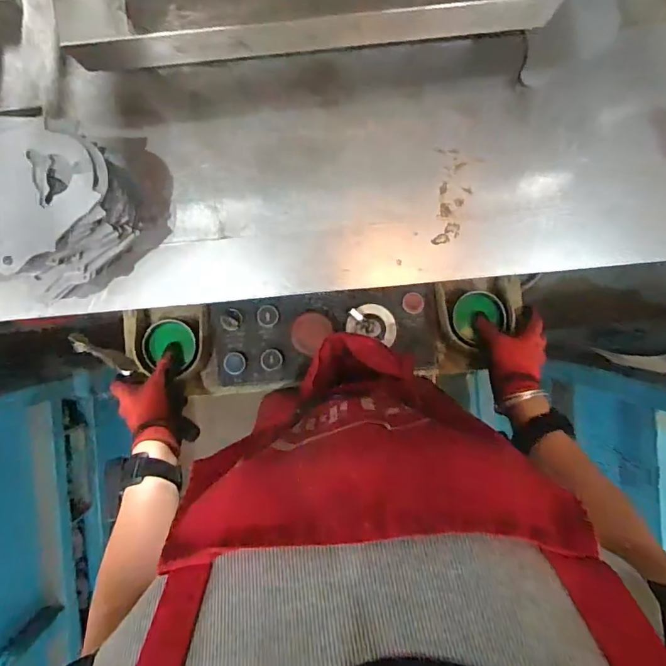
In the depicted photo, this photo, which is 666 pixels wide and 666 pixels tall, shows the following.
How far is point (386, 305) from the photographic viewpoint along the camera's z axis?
635 mm

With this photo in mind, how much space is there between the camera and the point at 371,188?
1.806 feet

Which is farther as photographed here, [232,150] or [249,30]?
[232,150]

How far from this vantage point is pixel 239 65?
0.54 meters

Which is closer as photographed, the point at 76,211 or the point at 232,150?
the point at 76,211

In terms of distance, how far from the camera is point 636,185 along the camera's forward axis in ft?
1.87

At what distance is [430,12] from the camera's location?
0.40 meters

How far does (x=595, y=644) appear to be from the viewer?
0.634ft

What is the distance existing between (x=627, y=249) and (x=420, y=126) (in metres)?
0.29

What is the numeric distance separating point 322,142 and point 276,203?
0.09 metres

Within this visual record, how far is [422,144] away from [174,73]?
0.30 meters

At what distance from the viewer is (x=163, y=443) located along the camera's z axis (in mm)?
525

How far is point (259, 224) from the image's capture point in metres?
0.56

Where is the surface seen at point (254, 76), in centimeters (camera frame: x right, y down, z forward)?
(-9.1, -29.7, 53.8)

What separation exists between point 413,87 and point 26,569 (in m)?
0.97

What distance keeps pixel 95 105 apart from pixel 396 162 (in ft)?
1.19

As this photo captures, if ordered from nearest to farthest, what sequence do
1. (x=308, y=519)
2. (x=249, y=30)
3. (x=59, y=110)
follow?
(x=308, y=519), (x=249, y=30), (x=59, y=110)

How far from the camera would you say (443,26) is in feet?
1.34

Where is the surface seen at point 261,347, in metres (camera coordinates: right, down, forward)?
(-0.100, 0.020, 0.647)

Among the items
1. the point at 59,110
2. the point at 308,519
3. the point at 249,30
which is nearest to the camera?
the point at 308,519

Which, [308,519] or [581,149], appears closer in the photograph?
[308,519]

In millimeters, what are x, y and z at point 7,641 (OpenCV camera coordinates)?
(-530, 503, 756)

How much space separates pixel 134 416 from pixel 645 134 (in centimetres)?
71.1
